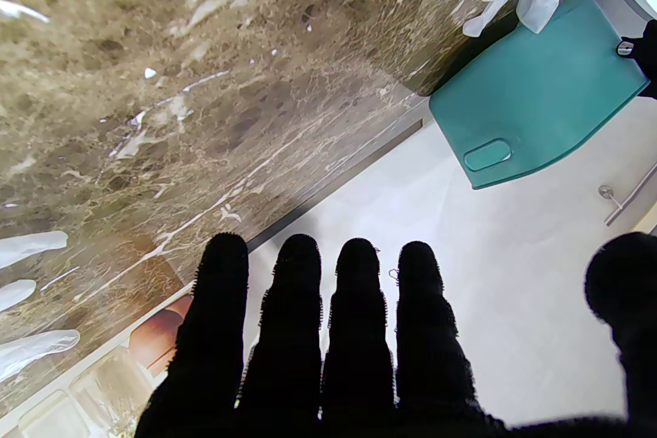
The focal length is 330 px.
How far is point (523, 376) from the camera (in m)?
0.551
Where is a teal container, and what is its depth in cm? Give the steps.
Position in the image: (531, 98)
Opposite edges: (498, 41), (572, 151)
Size in the image = sqrt((572 - 498)^2 + (151 - 41)^2) = 133 px
Real size ≈ 15.5 cm
Depth = focal length * real size / size in the image = 330 * 15.5 / 133 = 38.5 cm
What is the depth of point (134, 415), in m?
0.441
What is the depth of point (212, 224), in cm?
31.6
